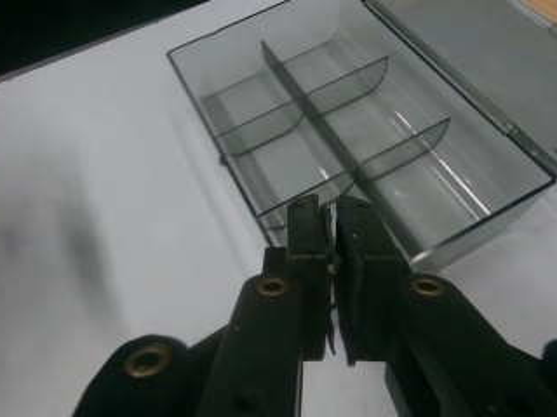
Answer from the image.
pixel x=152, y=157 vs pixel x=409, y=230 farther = Pixel x=152, y=157
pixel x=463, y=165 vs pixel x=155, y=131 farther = Pixel x=155, y=131
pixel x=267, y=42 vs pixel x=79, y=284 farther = Pixel x=267, y=42
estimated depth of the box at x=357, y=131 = 23.7 cm
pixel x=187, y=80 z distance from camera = 24.9 cm
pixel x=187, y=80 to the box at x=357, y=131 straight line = 11.6 cm
